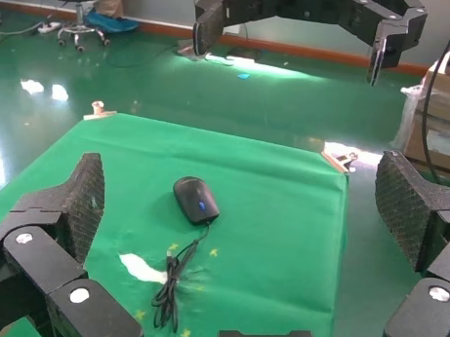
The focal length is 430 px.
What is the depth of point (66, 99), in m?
2.219
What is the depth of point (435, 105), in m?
1.737
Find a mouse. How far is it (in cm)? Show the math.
Position in the image: (191, 191)
Edges: (180, 207), (211, 192)
Size in pixels = sqrt((211 - 180)^2 + (207 - 192)^2) = 34 px
True size ≈ 5.7 cm
Distance = focal length * true size / size in pixels = 430 * 5.7 / 34 = 72.1 cm
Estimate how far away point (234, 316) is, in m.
0.566
